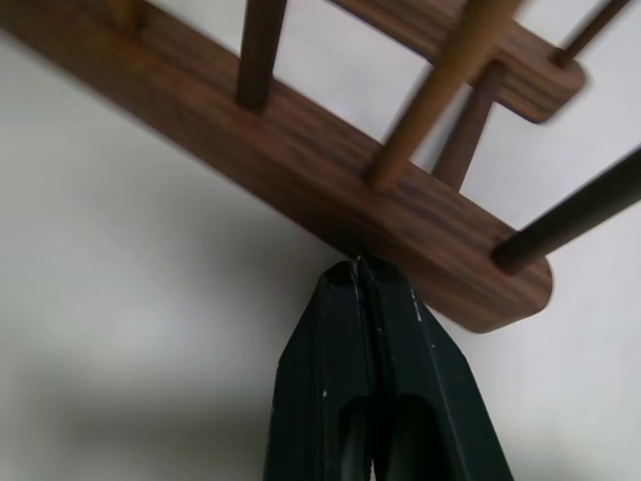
The spot at (194, 338): less than 20 cm from camera? Reply YES or NO.
YES
In this picture, how far from the camera is the spot at (373, 34)?
The depth is 15.9 cm.
depth check: the spot at (557, 411) vs the spot at (458, 120), which is farther
The spot at (458, 120).
